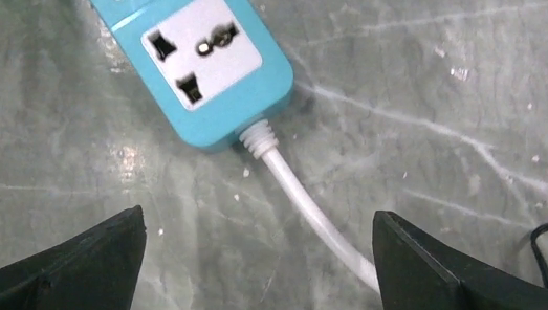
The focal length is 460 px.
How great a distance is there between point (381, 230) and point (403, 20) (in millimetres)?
108

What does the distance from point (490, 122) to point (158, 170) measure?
0.146 metres

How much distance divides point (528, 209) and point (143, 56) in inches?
6.79

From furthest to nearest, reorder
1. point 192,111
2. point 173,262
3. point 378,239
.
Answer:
1. point 173,262
2. point 192,111
3. point 378,239

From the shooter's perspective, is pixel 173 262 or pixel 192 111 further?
pixel 173 262

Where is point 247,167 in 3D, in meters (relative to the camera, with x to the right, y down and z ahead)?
(-0.011, 0.005, 0.196)

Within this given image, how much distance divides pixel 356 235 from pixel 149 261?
0.296 ft

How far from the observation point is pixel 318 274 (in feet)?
0.639

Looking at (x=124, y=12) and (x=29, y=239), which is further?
(x=29, y=239)

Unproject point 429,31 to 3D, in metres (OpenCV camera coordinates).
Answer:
(0.068, -0.054, 0.199)

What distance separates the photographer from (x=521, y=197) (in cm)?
19.6

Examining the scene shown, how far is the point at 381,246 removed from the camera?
13.2 cm

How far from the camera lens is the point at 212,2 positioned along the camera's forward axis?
0.167 meters

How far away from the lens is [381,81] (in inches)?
7.79

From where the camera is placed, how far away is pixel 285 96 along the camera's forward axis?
16.9cm

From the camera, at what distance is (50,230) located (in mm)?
195

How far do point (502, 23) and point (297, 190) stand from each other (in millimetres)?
118

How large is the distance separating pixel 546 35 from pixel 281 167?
0.432 feet

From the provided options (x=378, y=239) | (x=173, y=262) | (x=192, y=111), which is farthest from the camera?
(x=173, y=262)

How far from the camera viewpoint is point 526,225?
19.6 cm

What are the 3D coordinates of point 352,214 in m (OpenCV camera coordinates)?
(0.034, 0.026, 0.196)

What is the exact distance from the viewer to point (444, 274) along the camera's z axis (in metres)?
0.089

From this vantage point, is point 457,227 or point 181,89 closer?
point 181,89
